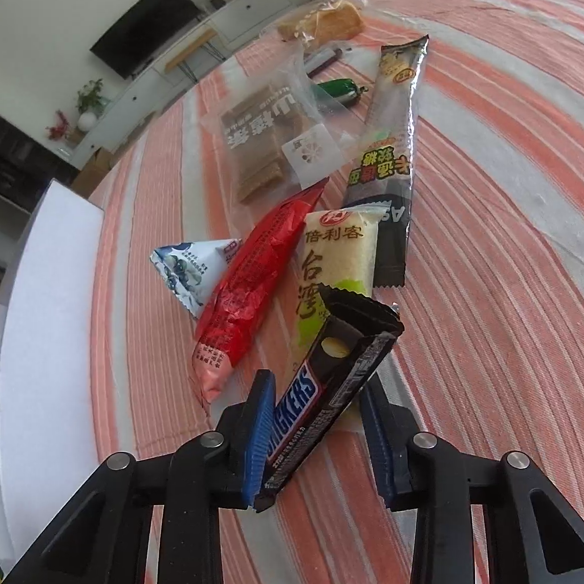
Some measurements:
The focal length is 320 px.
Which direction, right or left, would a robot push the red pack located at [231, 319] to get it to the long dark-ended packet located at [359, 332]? Right.
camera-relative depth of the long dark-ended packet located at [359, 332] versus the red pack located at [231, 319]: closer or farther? Closer.
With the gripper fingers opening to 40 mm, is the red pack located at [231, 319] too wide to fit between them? No.
